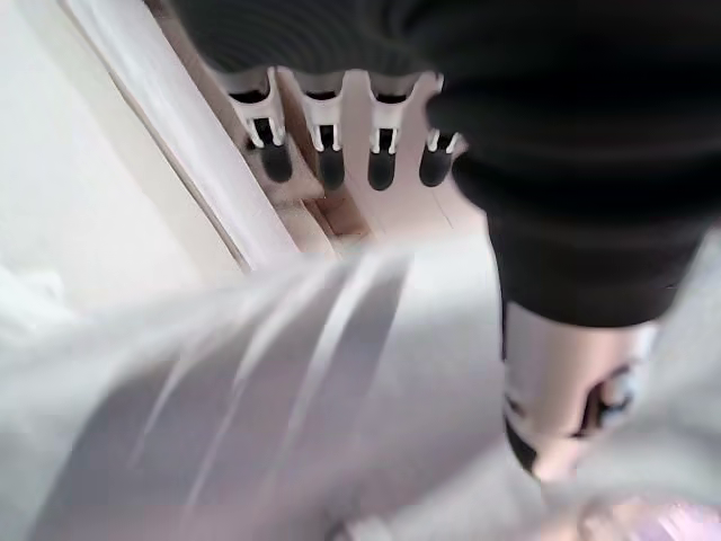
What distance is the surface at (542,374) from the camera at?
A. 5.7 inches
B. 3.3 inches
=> B
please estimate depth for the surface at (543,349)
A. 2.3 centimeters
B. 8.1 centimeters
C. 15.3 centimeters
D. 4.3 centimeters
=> B
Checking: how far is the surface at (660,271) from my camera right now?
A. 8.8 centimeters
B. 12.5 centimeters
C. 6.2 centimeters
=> C
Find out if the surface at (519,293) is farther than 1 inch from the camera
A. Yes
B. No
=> A
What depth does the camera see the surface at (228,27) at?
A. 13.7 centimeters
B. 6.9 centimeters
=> B
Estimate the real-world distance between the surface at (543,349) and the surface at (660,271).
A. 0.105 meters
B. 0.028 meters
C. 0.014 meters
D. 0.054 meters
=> B
